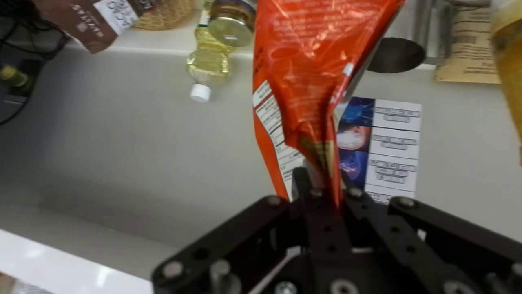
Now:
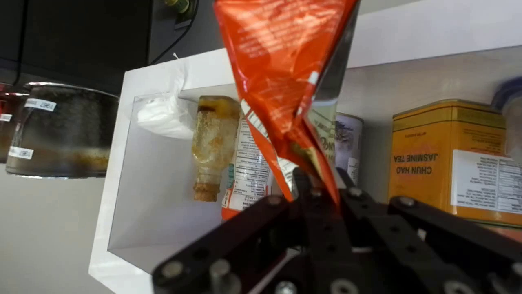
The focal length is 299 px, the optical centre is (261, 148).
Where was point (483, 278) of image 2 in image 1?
on the gripper
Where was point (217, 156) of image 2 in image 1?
out of view
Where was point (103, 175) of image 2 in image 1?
out of view
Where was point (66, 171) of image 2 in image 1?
out of view
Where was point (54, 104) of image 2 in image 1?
out of view
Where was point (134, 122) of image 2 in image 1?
out of view
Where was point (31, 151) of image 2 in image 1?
out of view
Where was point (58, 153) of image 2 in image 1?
out of view
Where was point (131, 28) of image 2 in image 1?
out of view
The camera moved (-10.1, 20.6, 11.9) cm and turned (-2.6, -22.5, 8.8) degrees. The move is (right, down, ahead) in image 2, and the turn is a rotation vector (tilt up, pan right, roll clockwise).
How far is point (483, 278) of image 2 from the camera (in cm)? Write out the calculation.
Match in image 1: it moves with the camera, so can't triangulate
Depth by eye: about 9.9 cm
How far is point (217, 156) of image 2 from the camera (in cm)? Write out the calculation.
Match in image 1: out of view, so can't triangulate
Depth by eye: about 33.3 cm
